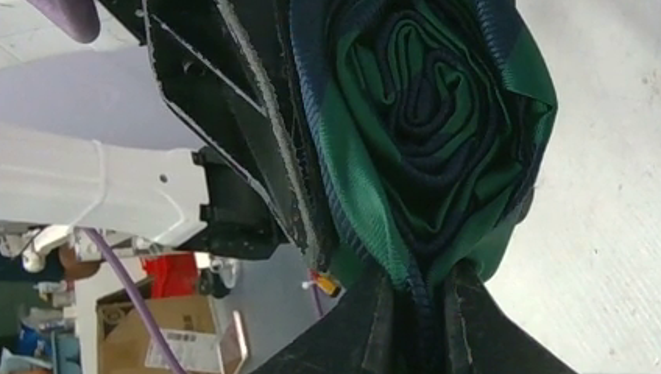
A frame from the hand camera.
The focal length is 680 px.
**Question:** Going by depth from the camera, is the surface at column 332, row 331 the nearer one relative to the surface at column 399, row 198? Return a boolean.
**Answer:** true

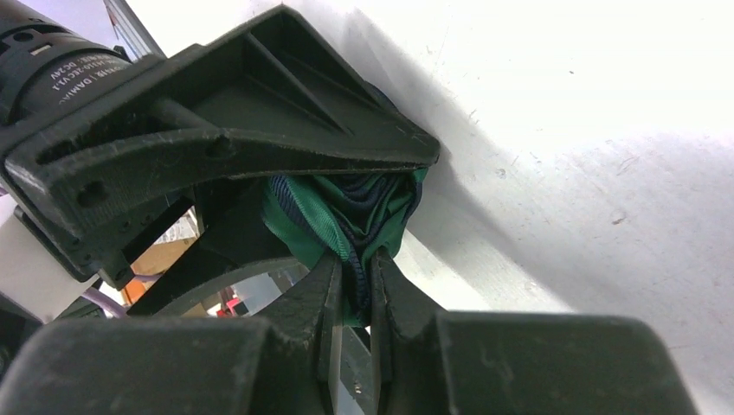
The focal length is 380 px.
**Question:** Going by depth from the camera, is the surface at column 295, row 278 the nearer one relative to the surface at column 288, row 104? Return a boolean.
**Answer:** false

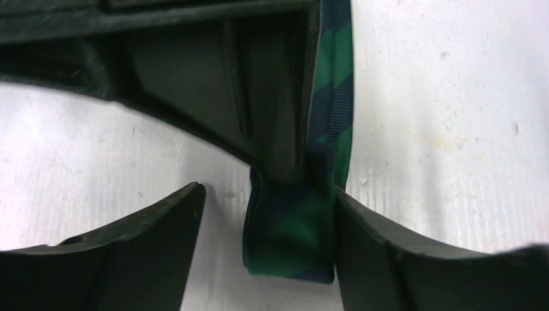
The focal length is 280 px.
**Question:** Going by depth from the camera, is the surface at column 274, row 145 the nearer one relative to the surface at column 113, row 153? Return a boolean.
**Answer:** true

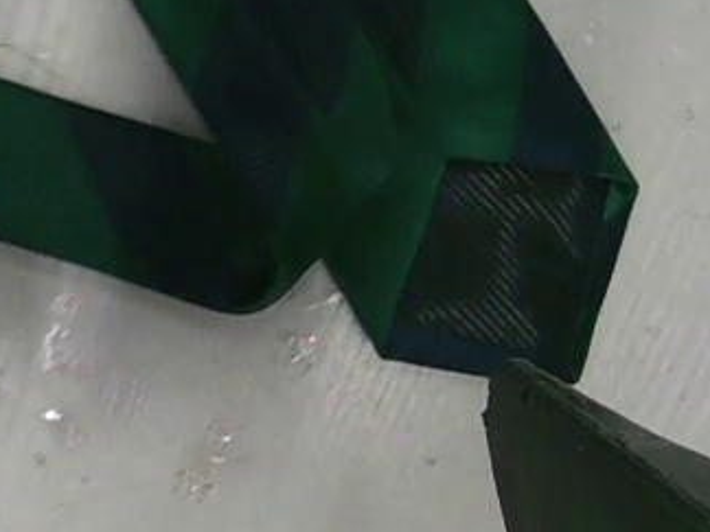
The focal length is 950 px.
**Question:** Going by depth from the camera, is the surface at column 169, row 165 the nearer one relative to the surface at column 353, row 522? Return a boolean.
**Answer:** true

